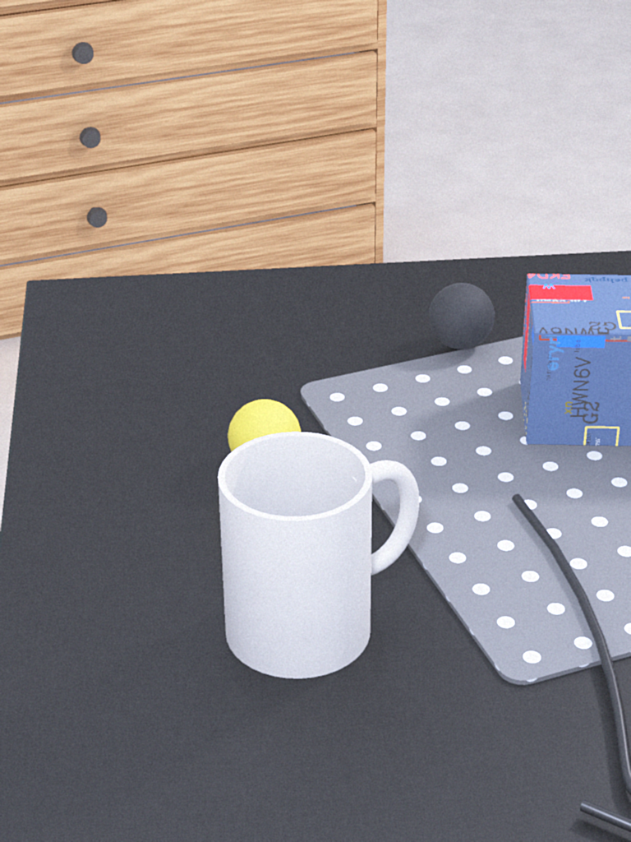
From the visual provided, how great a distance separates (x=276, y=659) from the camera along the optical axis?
0.86 metres

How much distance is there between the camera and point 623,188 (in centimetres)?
273.6

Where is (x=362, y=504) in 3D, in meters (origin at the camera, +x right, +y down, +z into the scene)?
(0.023, 0.040, 0.831)

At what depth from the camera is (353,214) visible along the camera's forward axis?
2434 mm

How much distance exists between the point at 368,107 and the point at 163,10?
12.94 inches

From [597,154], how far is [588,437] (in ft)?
6.21

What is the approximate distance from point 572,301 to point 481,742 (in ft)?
1.00

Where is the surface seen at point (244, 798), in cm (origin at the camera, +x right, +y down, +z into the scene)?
(-3.3, 17.4, 79.8)

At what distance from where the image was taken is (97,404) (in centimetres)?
108.1

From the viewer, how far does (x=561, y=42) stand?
10.715 ft

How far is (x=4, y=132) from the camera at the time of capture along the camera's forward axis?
2.19 meters

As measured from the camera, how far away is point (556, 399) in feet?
3.33

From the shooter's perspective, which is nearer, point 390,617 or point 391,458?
point 390,617

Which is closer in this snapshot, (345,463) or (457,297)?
(345,463)

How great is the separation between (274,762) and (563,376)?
0.31 m

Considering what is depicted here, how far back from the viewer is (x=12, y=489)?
1005 mm

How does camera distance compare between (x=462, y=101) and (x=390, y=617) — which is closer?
(x=390, y=617)
